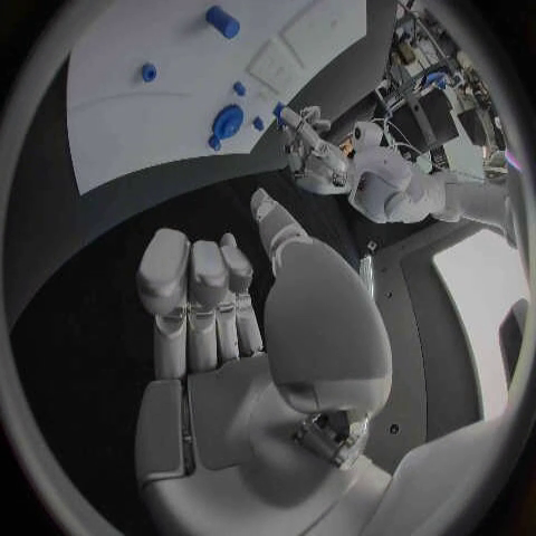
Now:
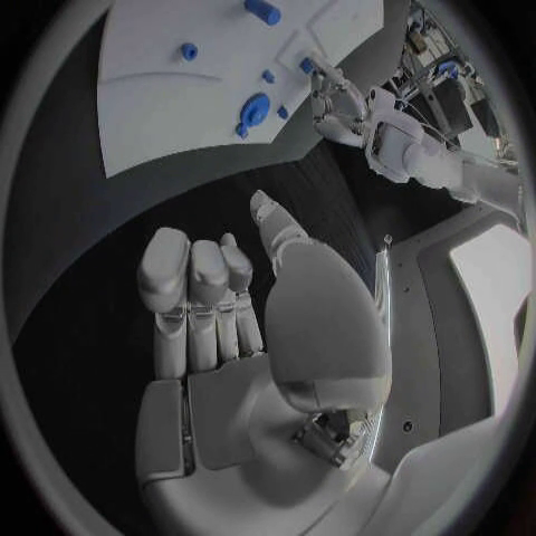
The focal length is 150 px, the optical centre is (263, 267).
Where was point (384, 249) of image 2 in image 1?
[368, 255]
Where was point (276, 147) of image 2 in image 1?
[255, 157]
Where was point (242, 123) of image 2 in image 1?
[215, 135]
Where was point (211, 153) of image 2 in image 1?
[185, 165]
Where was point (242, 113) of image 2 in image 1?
[214, 125]
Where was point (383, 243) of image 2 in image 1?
[367, 250]
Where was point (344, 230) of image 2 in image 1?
[328, 237]
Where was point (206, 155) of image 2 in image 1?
[180, 168]
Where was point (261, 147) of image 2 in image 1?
[239, 158]
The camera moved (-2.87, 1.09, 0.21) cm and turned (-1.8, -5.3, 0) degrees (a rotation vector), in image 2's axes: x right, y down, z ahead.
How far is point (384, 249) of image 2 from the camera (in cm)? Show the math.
In image 1: (368, 255)
Lens distortion: too large to triangulate
Depth ≈ 238.1 cm
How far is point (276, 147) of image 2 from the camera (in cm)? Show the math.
In image 1: (255, 157)
Lens distortion: too large to triangulate
Depth ≈ 44.1 cm
